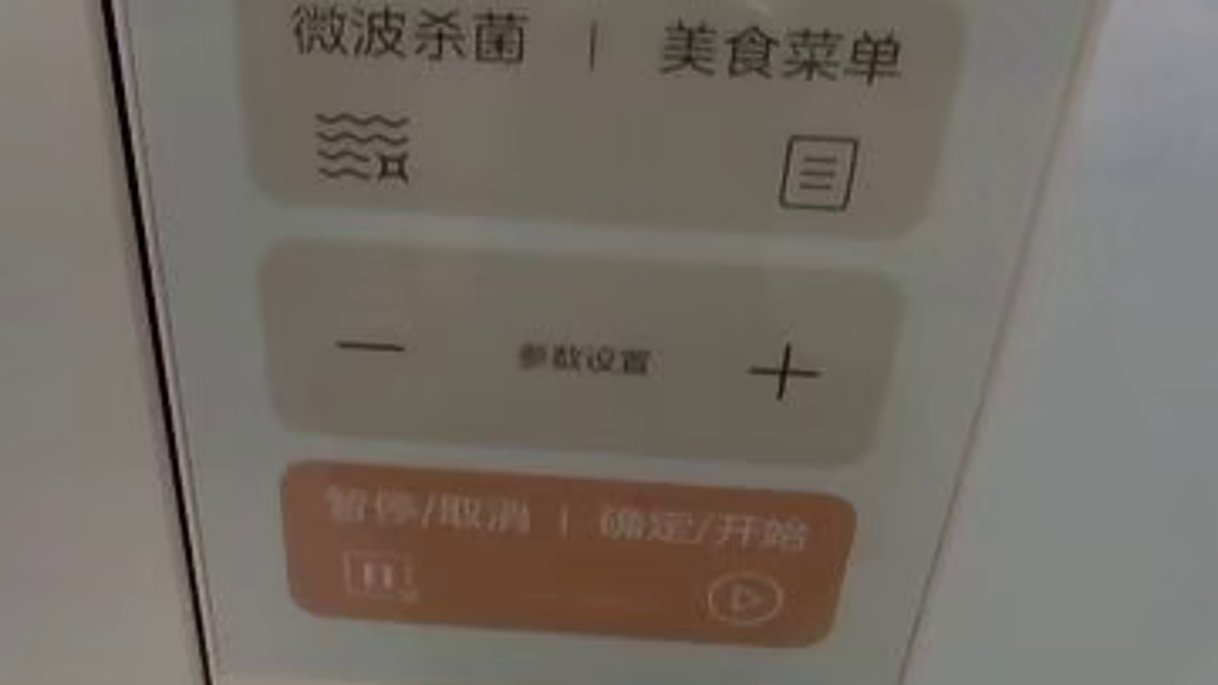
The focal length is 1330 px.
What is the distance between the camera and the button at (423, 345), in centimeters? About 12.6 cm.
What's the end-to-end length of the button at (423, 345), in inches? About 2.3 in.
